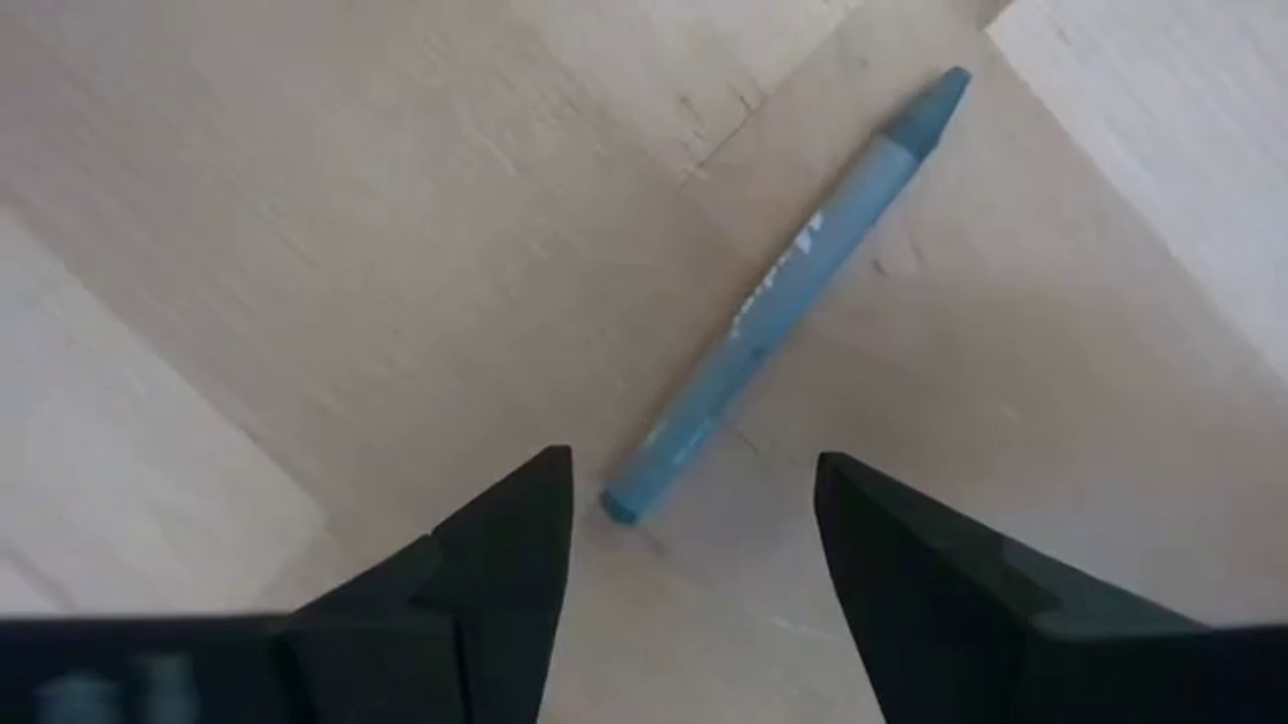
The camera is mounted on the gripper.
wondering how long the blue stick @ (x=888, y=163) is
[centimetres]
9.0
